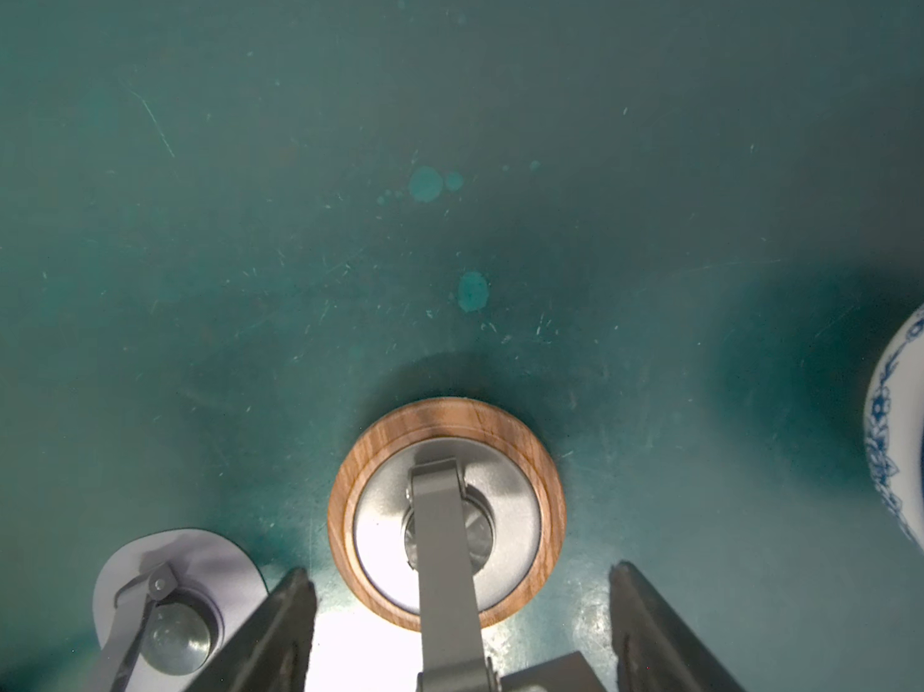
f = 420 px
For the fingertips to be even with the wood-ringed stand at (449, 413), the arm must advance seven centimetres.
